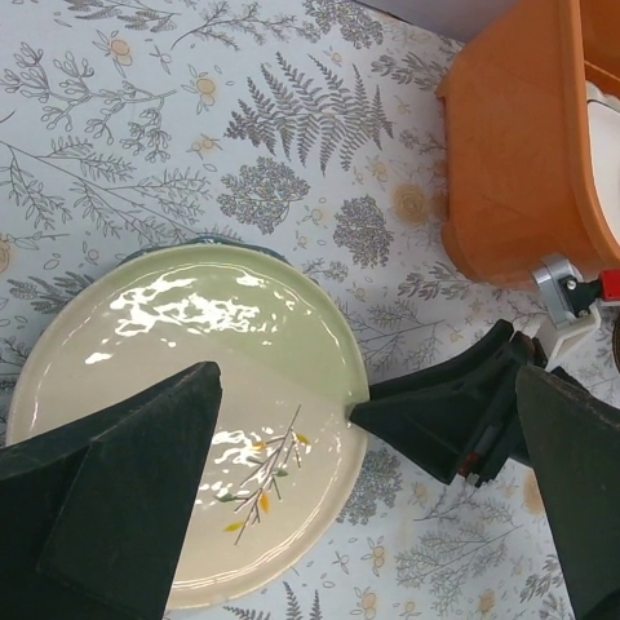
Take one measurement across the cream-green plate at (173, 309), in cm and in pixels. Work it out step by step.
True size: about 20.8 cm
Opposite edges: (88, 288), (325, 530)
Apparent size = sqrt((325 - 88)^2 + (530 - 288)^2) = 339 px
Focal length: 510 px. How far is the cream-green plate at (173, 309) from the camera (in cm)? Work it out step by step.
Depth = focal length * true size / apparent size = 510 * 20.8 / 339 = 31.3 cm
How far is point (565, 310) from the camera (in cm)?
30.1
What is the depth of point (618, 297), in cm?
29.3
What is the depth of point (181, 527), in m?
0.122
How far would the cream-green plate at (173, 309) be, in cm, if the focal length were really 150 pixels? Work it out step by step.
Depth = focal length * true size / apparent size = 150 * 20.8 / 339 = 9.2 cm
